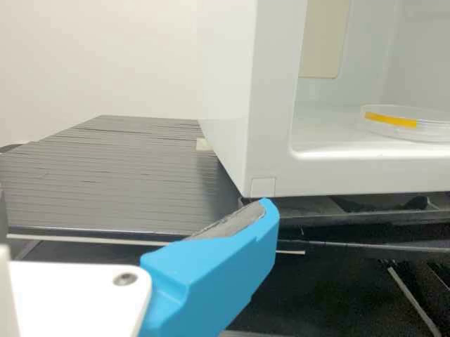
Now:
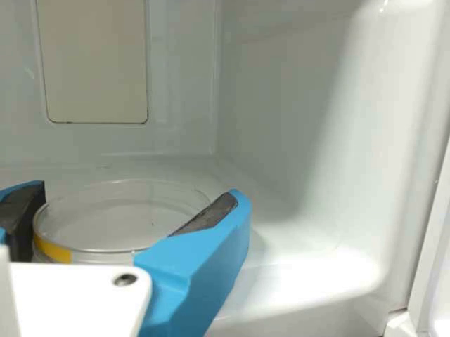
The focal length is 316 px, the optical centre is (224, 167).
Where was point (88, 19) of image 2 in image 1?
[313, 18]
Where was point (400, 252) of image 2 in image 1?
out of view
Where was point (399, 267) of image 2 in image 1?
out of view
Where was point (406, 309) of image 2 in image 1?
out of view
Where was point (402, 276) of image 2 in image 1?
out of view
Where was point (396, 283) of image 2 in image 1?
out of view
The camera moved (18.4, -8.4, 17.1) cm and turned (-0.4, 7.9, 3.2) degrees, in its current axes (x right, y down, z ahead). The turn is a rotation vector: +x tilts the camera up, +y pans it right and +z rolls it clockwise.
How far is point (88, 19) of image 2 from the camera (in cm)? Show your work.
Same point in image 1: (313, 18)
Lens distortion: small
Corrected for the turn = (313, 18) rotated by (0.4, -7.9, -3.2) degrees = (259, 16)
Disparity in x = 259 - 88 = 171 px
Pixels from centre = 259 - 224 = 35 px
Depth = (focal length * move right - pixels from centre * move ahead) / disparity = (316 * 18.4 - 35 * 17.1) / 171 = (5814.4 - 598.5) / 171 = 5215.9 / 171 = 30.5 cm
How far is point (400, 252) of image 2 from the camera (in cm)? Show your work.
Same point in image 1: out of view, so can't triangulate
Depth by eye: about 13.6 cm
